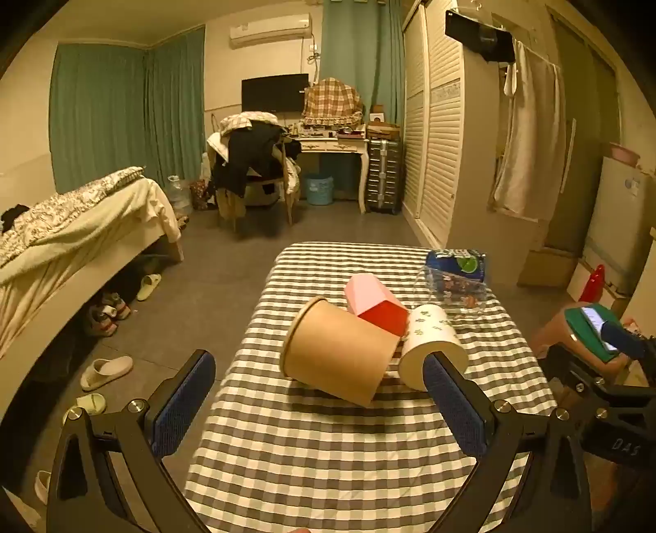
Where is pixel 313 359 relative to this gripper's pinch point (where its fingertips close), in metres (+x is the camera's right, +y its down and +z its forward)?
(-0.004, 0.030, 0.072)

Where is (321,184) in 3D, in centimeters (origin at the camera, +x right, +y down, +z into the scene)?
(3.3, -94.9, 235.5)

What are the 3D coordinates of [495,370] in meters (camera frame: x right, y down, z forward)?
(0.215, 0.108, 0.236)

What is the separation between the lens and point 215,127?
7.862 feet

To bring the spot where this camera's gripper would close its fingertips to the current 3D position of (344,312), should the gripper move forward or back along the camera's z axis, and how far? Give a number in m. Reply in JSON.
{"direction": "forward", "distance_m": 0.101}

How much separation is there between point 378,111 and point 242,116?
1.487 meters

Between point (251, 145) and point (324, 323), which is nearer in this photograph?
point (324, 323)

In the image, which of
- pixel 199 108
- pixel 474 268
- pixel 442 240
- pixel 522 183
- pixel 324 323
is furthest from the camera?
pixel 199 108

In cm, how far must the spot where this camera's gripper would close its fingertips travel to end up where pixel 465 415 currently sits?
8.2

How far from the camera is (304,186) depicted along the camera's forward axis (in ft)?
8.105

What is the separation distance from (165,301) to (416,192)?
1.976 m

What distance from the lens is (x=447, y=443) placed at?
0.176 m

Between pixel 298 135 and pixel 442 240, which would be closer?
pixel 442 240

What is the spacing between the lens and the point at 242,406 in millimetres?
221

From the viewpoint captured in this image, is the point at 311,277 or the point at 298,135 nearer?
the point at 311,277

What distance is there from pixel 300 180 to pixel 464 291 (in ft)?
7.978

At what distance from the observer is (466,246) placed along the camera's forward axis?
3.920ft

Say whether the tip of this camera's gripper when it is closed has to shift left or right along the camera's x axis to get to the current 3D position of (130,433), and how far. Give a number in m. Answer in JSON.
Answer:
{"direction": "left", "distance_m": 0.055}

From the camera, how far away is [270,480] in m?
0.157

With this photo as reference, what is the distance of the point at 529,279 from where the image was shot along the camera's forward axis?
4.043 feet

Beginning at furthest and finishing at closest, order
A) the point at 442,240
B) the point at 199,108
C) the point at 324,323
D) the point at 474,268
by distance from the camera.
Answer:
1. the point at 199,108
2. the point at 442,240
3. the point at 474,268
4. the point at 324,323

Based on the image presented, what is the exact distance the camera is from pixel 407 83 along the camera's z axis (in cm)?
180.3

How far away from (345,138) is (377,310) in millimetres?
2155

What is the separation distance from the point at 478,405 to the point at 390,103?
277.7 centimetres

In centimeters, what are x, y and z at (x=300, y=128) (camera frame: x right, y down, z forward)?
(-16.9, -148.0, 212.2)

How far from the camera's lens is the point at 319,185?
2367mm

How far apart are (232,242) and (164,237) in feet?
1.706
